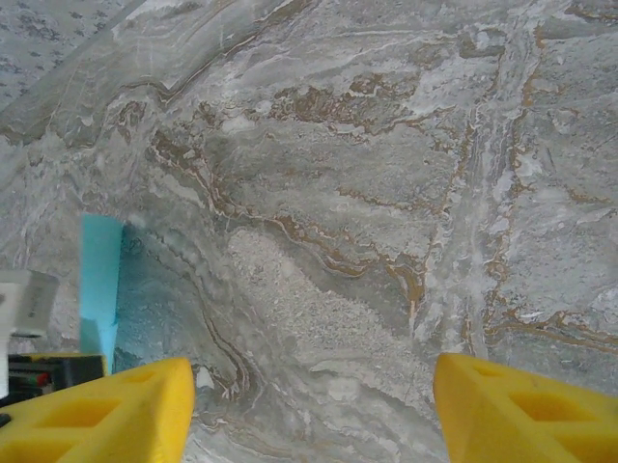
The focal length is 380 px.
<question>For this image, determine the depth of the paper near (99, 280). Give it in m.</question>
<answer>Around 0.39 metres.</answer>
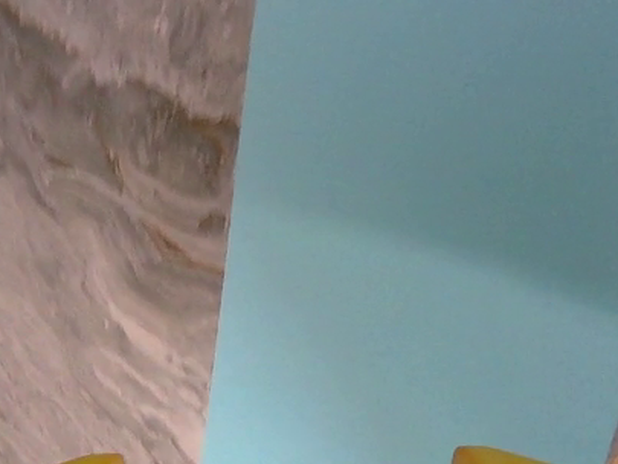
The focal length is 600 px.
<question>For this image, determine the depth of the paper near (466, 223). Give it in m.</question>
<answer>Around 0.14 metres.</answer>
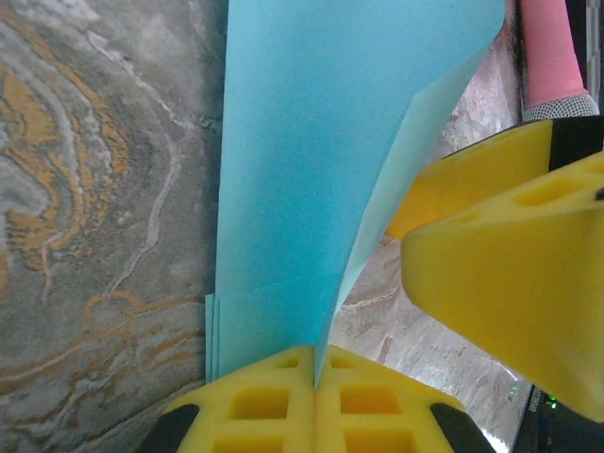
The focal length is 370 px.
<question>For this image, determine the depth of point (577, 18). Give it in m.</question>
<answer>Around 0.27 metres.</answer>
